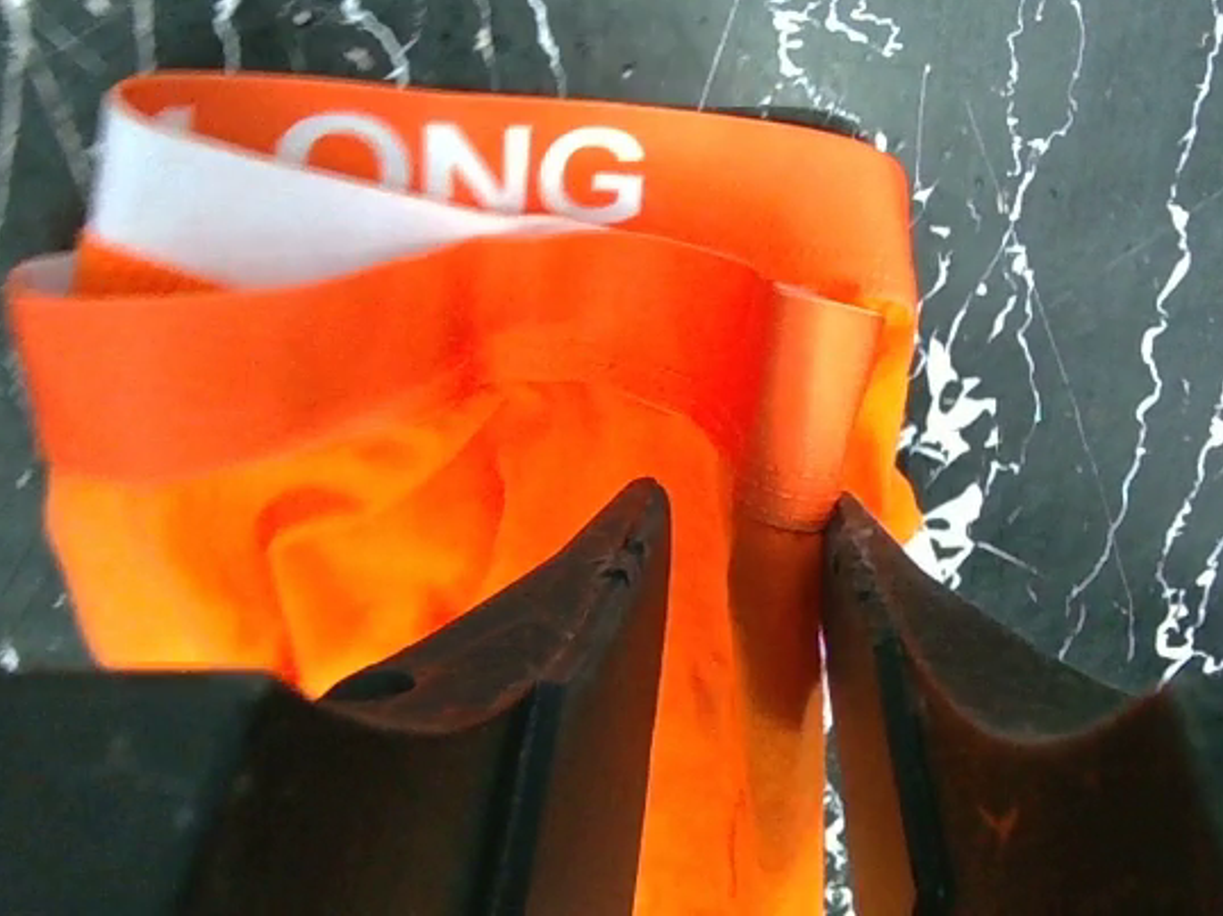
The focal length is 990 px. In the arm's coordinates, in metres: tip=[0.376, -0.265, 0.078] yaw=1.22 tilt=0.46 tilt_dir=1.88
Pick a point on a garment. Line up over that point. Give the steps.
Garment: pixel (414, 312)
Spot straight below the gripper: (739, 496)
Offset right in the picture ≈ -0.040 m
Offset up in the picture ≈ 0.020 m
Picture right, in the arm's axes = (cos(yaw), sin(yaw)) = (cos(1.22), sin(1.22)) = (0.344, 0.939)
Picture up, in the arm's axes = (-sin(yaw), cos(yaw)) = (-0.939, 0.344)
Move = offset right × picture right + offset up × picture up = -0.040 × (0.344, 0.939) + 0.020 × (-0.939, 0.344) = (-0.033, -0.031) m
New position = tip + move = (0.376, -0.265) + (-0.033, -0.031) = (0.343, -0.296) m
Length of the move = √((-0.033)² + (-0.031)²) = 0.045 m
Lined up to begin with (within 0.02 m)? 0.045 ≥ 0.02, so no
